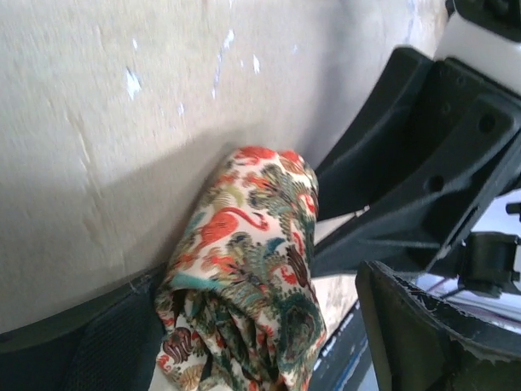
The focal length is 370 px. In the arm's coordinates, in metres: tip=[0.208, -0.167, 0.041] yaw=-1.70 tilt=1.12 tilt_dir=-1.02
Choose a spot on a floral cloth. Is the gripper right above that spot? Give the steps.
Floral cloth: at (252, 256)
Spot straight below the gripper: (205, 252)
Offset right in the image ≈ -0.018 m, after correcting for the viewing angle (in raw pixels, the point is right of the landing spot)
Offset up in the image ≈ 0.013 m
Image right, in the arm's axes = (cos(yaw), sin(yaw)) = (cos(-1.70), sin(-1.70)) = (-0.129, -0.992)
Image up, in the arm's axes = (-sin(yaw), cos(yaw)) = (0.992, -0.129)
Move = offset right · image right + offset up · image up = -0.018 · (-0.129, -0.992) + 0.013 · (0.992, -0.129) = (0.015, 0.016) m
Target = tip + move = (0.208, -0.167) + (0.015, 0.016) = (0.223, -0.151) m
Length of the move = √(0.015² + 0.016²) = 0.022 m
Lined up (within 0.02 m)? 0.022 ≥ 0.02, so no
